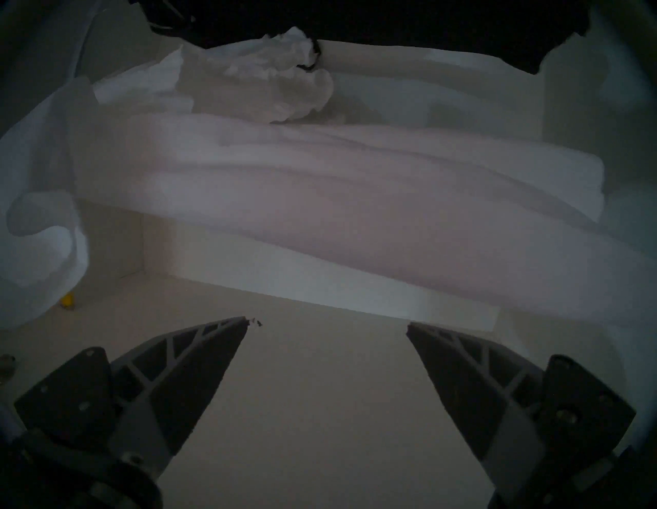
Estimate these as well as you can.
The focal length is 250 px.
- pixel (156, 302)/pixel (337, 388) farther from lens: pixel (156, 302)
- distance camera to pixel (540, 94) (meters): 0.435
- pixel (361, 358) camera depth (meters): 0.469
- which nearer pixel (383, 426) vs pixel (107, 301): pixel (383, 426)
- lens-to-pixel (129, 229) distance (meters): 0.576
